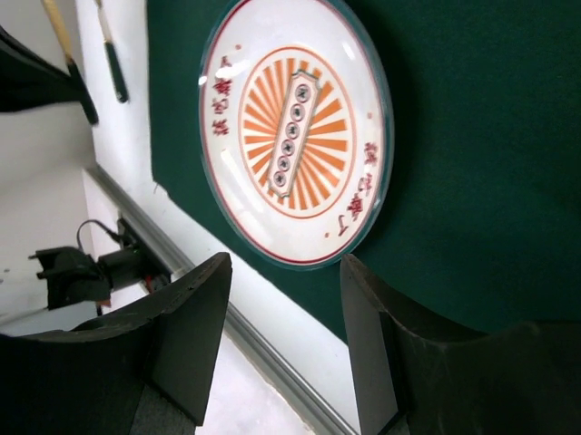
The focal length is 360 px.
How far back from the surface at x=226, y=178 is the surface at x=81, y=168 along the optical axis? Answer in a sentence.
Depth-wise, the surface at x=81, y=168 exceeds the surface at x=226, y=178 by 41.5 cm.
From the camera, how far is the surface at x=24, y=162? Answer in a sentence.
The camera is separated from the surface at x=24, y=162 by 66.4 cm.
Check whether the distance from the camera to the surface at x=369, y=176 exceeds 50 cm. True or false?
false
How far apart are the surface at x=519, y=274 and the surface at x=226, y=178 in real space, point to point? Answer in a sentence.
The Euclidean distance from the surface at x=519, y=274 to the surface at x=226, y=178 measures 23.8 cm.
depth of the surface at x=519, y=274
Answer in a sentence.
From the lens, the surface at x=519, y=274 is about 17.7 cm away.
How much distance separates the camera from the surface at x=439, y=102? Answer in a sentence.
The surface at x=439, y=102 lies at roughly 18.5 cm from the camera.
